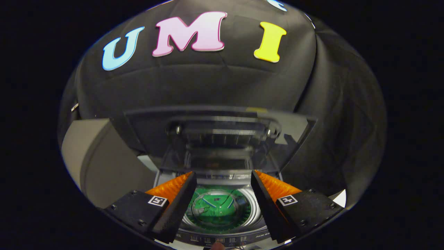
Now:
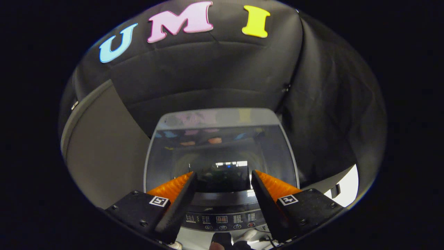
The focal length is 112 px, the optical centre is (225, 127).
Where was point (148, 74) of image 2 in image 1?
[150, 92]
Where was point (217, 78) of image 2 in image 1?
[220, 106]
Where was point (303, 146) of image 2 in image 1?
[297, 175]
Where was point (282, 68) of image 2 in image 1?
[288, 98]
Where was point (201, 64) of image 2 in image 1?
[205, 90]
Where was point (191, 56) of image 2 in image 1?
[197, 79]
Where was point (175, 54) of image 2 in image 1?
[180, 75]
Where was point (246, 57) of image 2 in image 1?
[253, 86]
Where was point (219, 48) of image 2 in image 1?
[227, 73]
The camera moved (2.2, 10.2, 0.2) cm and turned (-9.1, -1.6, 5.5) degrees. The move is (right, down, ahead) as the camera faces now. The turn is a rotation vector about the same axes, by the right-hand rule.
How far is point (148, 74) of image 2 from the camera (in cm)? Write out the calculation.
In image 1: (150, 92)
Lens distortion: too large to triangulate
Estimated depth ≈ 48.2 cm
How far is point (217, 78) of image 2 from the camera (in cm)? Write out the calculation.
In image 1: (220, 106)
Lens distortion: too large to triangulate
Estimated depth ≈ 62.1 cm
